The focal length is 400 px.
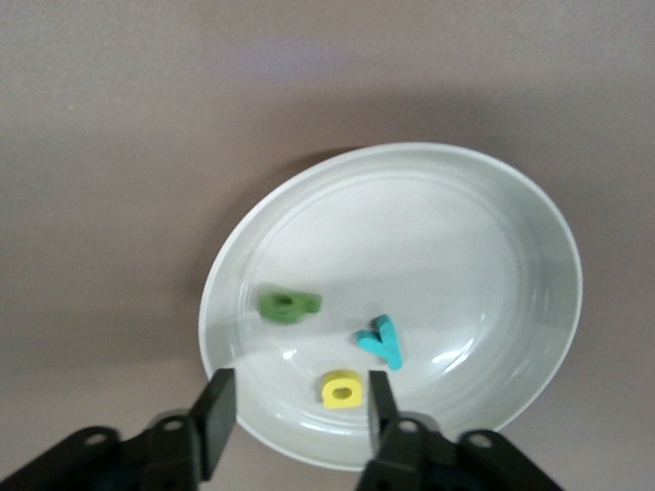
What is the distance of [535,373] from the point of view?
230 mm

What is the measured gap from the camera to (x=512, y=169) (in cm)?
17.4

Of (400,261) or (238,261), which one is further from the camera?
(400,261)

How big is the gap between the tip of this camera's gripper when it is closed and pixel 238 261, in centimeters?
6.7

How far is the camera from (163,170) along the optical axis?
0.187 meters

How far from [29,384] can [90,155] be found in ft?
0.474

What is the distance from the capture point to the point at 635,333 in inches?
9.95

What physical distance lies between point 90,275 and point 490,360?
0.759ft

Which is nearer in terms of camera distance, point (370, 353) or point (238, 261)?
point (238, 261)

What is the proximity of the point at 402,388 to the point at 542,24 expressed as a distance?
0.209m

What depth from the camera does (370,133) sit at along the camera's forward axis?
18.9 centimetres

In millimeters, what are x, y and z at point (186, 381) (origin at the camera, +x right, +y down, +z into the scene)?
(-86, 80, 236)

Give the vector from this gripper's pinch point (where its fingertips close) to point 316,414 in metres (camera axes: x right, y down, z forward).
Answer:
(0.003, 0.044, 0.081)

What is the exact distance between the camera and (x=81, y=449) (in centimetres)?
10.2

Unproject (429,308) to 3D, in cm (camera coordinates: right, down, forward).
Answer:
(5.7, 3.5, 22.6)

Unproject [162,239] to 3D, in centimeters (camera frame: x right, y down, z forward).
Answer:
(-8.5, -0.4, 20.0)

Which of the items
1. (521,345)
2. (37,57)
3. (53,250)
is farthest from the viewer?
(521,345)

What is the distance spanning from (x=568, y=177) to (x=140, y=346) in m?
0.252

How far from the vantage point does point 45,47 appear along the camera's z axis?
16.3 cm

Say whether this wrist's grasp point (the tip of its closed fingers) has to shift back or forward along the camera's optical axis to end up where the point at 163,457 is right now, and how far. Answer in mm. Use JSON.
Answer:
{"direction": "back", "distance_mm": 63}

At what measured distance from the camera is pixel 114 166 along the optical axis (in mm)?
184

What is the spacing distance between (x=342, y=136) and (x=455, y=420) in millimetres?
189

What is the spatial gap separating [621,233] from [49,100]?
299mm

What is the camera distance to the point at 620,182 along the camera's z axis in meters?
0.211

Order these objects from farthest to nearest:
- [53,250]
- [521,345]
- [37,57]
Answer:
[521,345] → [53,250] → [37,57]

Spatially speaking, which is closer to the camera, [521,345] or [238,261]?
[238,261]

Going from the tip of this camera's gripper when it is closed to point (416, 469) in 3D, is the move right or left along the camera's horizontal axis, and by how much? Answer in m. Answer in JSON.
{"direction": "right", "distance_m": 0.031}
